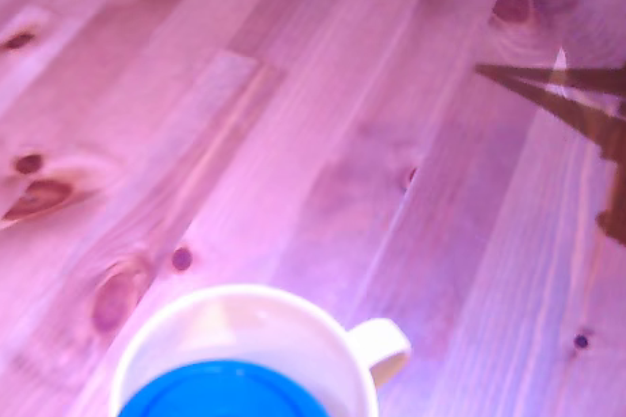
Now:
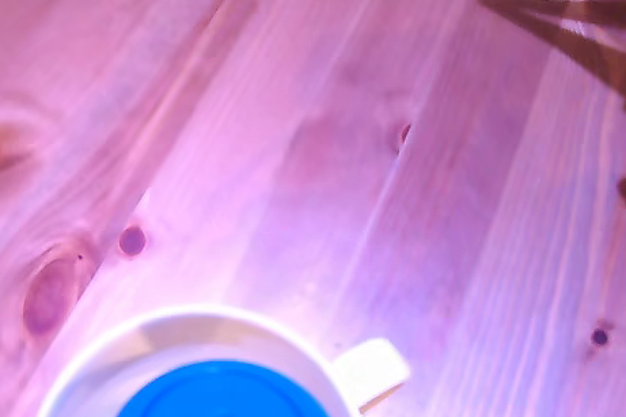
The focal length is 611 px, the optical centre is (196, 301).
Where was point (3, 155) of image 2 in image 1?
[77, 191]
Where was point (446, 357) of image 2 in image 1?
[447, 356]
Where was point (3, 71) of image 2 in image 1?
[77, 126]
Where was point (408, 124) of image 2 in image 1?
[414, 168]
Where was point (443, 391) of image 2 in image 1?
[445, 384]
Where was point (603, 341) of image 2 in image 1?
[584, 345]
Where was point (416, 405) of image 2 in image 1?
[422, 395]
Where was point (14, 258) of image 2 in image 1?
[84, 272]
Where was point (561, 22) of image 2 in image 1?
[546, 86]
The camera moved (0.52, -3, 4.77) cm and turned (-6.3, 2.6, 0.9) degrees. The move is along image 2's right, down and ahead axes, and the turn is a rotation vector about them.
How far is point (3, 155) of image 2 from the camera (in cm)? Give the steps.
In image 1: (77, 191)
Lens distortion: small
With the camera's turn undone = (77, 191) rotated by (6.3, -2.6, -0.9) degrees = (42, 121)
Shift in x = 42 − 3 = 39 px
Pixels from centre = 42 − 196 = -154 px
Depth = (focal length × move right − pixels from centre × move ahead) / shift = (611 × 0.52 − (-154) × 4.77) / 39 = (317.72 − (-734.58)) / 39 = 1052.3 / 39 = 27.0 cm
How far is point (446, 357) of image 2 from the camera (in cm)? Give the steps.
In image 1: (447, 356)
Lens distortion: small
With the camera's turn undone = (447, 356) rotated by (6.3, -2.6, -0.9) degrees = (415, 285)
Shift in y = 285 − 357 = -72 px
Pixels from centre = 285 − 301 = -16 px
Depth = (focal length × move down − pixels from centre × move ahead) / shift = (611 × (-3) − (-16) × 4.77) / (-72) = (-1833 − (-76.32)) / (-72) = -1756.68 / (-72) = 24.4 cm
